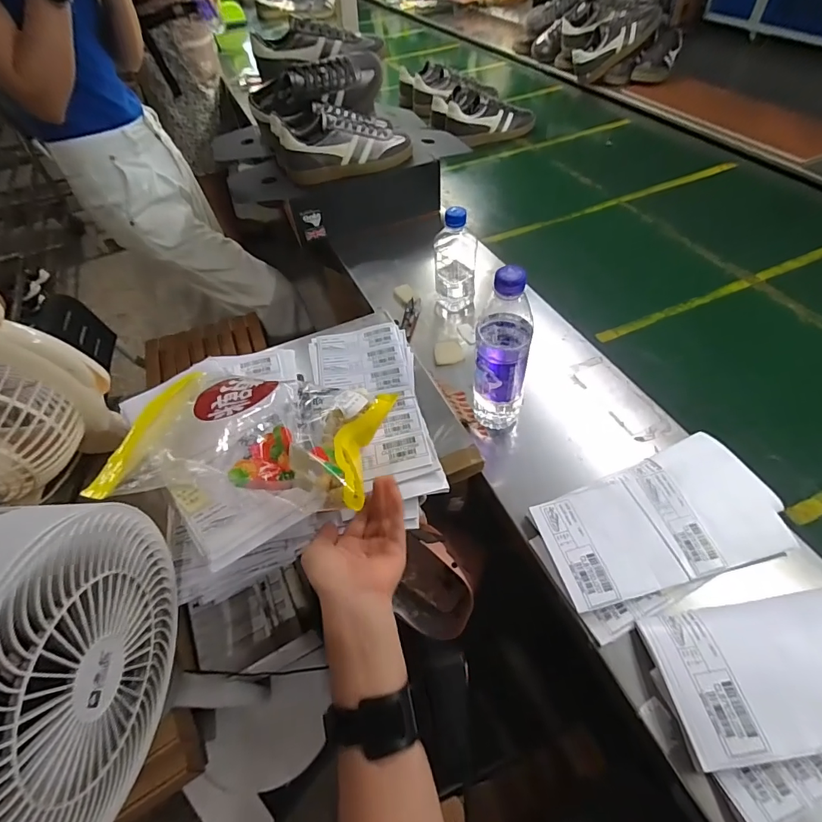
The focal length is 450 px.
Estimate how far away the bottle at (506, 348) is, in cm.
52.5
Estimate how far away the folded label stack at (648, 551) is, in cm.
49.8
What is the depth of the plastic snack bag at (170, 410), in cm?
46.5
